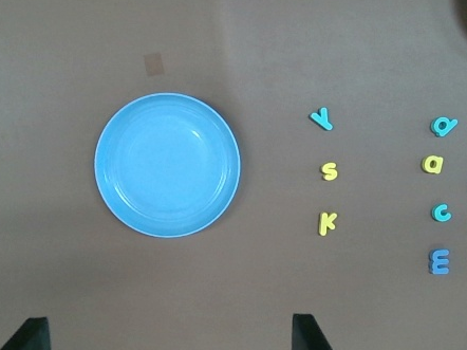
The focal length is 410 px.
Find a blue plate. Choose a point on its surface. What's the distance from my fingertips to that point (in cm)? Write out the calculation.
Where the fingertips would meet: at (173, 323), depth: about 16.4 cm
Blue plate: at (167, 165), depth: about 57.4 cm
Forward = object depth - fingertip depth = 57.4 - 16.4 = 41.0 cm
Right of the fingertips: about -3.3 cm
Down from the fingertips: about -6.6 cm
Straight-line distance = sqrt(forward^2 + right^2 + down^2) = sqrt(41.0^2 + (-3.3)^2 + (-6.6)^2) = 41.7 cm
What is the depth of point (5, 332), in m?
0.601
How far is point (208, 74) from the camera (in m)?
0.567
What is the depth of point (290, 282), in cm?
59.7
